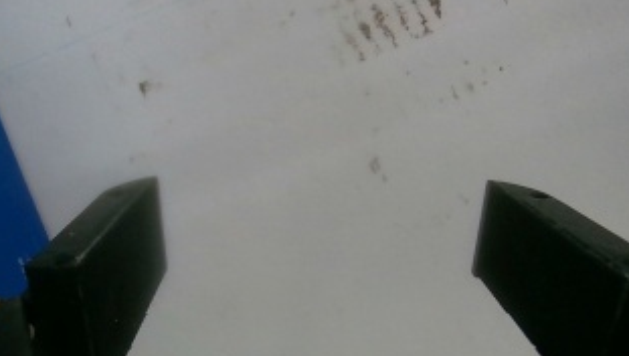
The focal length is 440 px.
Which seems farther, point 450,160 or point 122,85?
point 450,160

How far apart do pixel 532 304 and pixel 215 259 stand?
0.199m

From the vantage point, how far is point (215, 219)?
258 mm

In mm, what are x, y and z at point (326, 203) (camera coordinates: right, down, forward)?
(7, 15, 267)

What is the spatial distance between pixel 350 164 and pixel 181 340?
0.485 ft

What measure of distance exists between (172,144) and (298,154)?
7.5 cm

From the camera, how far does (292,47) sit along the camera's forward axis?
26.4 centimetres

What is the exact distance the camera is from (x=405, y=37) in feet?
0.895

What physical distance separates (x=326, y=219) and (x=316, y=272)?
0.033m

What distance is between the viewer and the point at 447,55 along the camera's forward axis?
0.276 m

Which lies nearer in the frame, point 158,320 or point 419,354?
point 158,320

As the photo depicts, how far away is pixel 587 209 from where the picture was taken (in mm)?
288

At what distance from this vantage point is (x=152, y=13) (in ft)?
0.832

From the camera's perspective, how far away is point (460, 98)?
27.7cm

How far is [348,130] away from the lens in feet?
0.881

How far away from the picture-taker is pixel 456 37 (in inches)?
10.90

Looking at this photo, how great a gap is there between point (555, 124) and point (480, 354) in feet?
0.495

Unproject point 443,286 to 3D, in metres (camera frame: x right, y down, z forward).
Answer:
(0.079, 0.067, 0.277)

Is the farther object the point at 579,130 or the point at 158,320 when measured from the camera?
the point at 579,130

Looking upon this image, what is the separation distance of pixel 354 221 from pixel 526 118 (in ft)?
0.407

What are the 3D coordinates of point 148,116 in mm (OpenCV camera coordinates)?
(-98, -36, 253)
